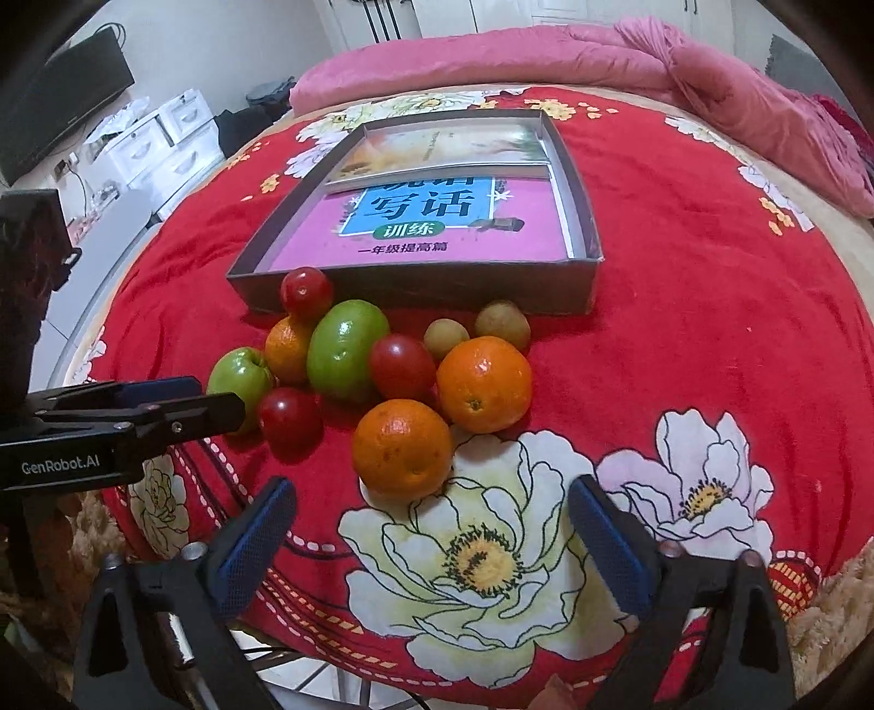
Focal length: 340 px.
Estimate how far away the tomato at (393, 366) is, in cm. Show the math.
True size: about 2.8 cm
Edges: (369, 366), (435, 366)
Size in the image = 435 - 369 = 66 px
Distance from the camera = focal length * true size / size in the image = 340 * 2.8 / 66 = 14.4 cm
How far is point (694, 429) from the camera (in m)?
0.112
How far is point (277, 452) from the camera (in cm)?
15.8
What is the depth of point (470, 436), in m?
0.145
